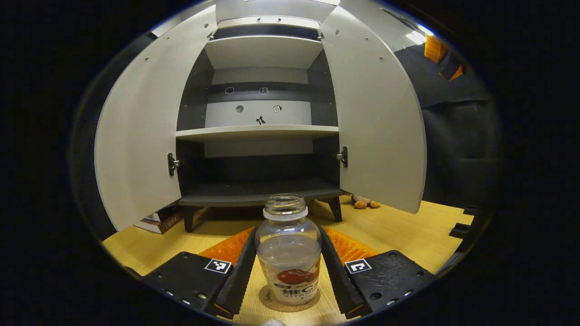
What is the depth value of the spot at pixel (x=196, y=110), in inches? approx. 15.7 in
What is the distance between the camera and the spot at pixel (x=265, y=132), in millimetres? approx. 376 mm
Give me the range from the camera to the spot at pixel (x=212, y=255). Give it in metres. approx. 0.080 m
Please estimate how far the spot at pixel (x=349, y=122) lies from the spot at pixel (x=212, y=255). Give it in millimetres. approx. 384 mm
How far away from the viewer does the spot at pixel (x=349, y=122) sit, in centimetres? approx. 33.5 cm
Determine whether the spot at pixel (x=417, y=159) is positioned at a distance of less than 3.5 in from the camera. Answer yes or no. no
